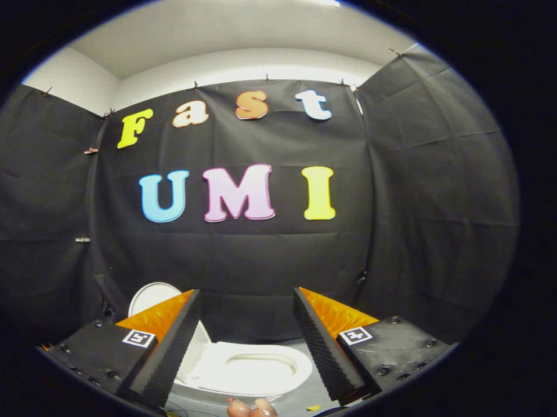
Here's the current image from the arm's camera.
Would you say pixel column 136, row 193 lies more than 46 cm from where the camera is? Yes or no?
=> yes
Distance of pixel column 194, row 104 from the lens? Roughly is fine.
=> 96 cm
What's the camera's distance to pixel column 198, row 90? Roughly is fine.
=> 96 cm
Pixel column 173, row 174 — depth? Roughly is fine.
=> 92 cm
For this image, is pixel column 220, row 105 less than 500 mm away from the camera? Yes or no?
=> no
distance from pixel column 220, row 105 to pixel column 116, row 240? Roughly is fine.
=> 123 cm
